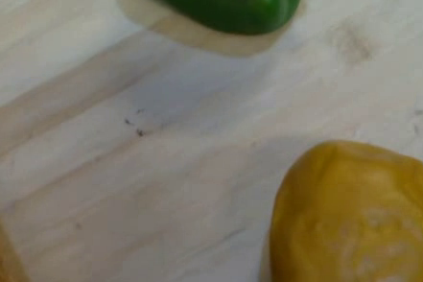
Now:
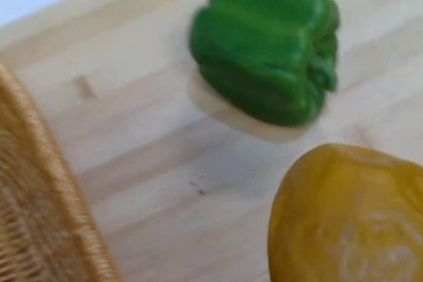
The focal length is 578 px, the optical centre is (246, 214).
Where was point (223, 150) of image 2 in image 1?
[167, 73]
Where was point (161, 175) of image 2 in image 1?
[85, 113]
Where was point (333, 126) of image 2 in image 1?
[313, 28]
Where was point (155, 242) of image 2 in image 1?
[81, 204]
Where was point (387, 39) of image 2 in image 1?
out of view
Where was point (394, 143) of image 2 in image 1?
[399, 45]
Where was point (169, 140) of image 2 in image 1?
[93, 66]
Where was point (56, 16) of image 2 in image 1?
out of view
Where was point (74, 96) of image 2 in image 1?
out of view
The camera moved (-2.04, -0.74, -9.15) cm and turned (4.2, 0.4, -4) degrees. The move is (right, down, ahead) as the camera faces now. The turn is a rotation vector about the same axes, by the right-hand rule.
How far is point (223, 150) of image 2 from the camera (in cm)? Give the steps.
In image 1: (167, 73)
Lens distortion: small
Without the rotation = (167, 73) rotated by (-4.2, -0.4, 4) degrees = (173, 112)
Disparity in x = 173 - 223 = -50 px
Pixels from centre = 173 - 246 = -73 px
Depth = (focal length * move right - pixels from centre * move ahead) / disparity = (578 * (-2.04) - (-73) * (-9.15)) / (-50) = (-1179.12 - 667.95) / (-50) = -1847.07 / (-50) = 36.9 cm
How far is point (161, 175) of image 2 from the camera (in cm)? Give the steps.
In image 1: (85, 113)
Lens distortion: small
Without the rotation = (85, 113) rotated by (-4.2, -0.4, 4) degrees = (88, 145)
Disparity in x = 88 - 161 = -73 px
Pixels from centre = 88 - 246 = -158 px
Depth = (focal length * move right - pixels from centre * move ahead) / disparity = (578 * (-2.04) - (-158) * (-9.15)) / (-73) = (-1179.12 - 1445.7) / (-73) = -2624.82 / (-73) = 36.0 cm
